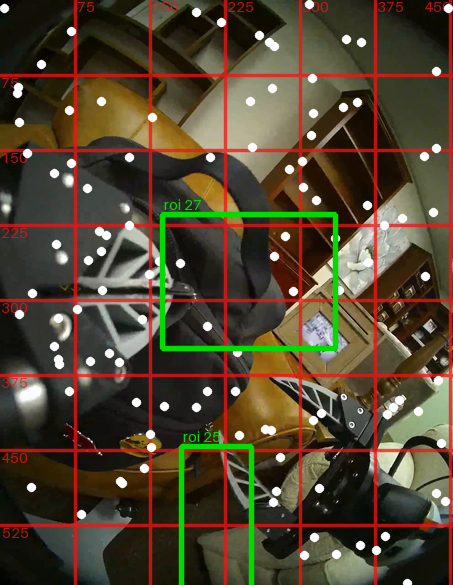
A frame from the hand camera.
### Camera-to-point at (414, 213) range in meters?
2.32 metres from the camera.

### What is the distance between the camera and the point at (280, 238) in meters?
That's 2.12 metres.

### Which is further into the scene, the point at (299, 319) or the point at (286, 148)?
The point at (286, 148) sits farther back.

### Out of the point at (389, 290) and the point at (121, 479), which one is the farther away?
The point at (389, 290), by depth.

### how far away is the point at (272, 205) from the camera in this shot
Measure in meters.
The depth is 1.90 metres.

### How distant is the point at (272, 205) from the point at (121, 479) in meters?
I get 1.99 metres.

